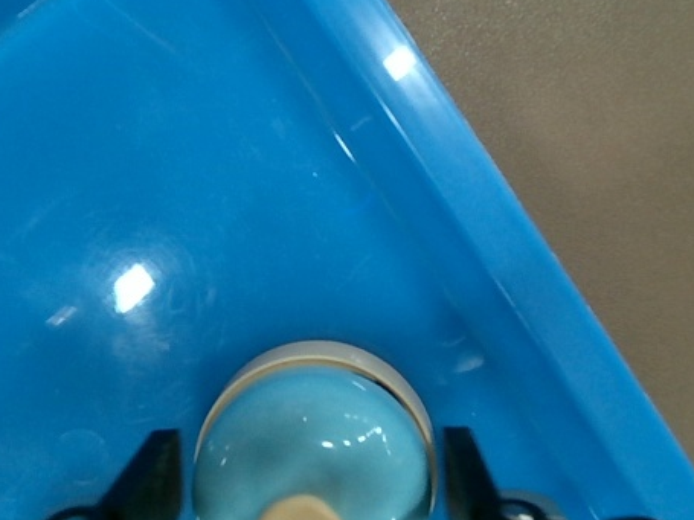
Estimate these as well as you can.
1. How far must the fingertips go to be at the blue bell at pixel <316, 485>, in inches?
Something like 1.5 inches.
